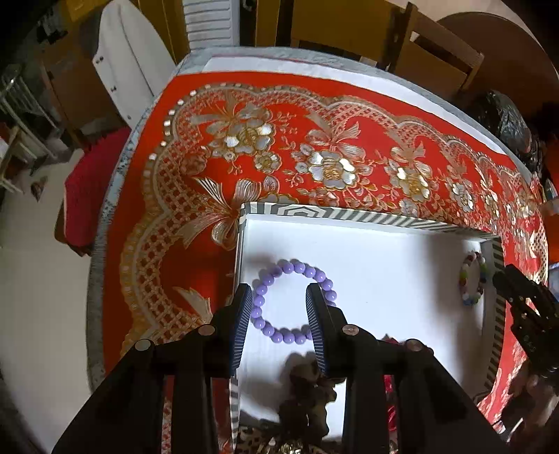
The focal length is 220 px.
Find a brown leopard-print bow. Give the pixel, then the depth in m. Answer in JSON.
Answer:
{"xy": [307, 390], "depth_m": 0.127}

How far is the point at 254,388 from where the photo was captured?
0.14 meters

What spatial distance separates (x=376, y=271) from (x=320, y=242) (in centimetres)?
6.0

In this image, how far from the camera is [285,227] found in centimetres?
18.0

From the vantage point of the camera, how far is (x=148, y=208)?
0.582ft

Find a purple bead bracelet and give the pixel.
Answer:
[291, 302]

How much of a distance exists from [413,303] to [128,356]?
224 mm

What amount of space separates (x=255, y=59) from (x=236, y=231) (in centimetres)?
28.5

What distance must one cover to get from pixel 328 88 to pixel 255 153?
161 mm

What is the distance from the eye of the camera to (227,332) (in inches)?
3.02

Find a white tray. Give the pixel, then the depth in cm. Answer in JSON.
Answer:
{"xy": [377, 265], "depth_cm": 18.1}

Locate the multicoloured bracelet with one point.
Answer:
(473, 277)

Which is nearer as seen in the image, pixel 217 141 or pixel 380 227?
pixel 380 227

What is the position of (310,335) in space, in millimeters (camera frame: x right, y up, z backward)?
(25, -82, -160)

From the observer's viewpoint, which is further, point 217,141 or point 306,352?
point 217,141

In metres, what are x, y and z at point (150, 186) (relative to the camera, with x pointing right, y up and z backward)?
(-0.130, 0.048, -0.183)

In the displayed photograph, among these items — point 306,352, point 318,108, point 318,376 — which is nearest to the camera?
point 318,376

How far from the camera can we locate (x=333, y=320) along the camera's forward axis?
84 millimetres

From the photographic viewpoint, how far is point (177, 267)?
0.17 m

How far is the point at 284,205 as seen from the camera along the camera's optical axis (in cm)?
15.1

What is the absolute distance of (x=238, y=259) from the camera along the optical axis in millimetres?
145
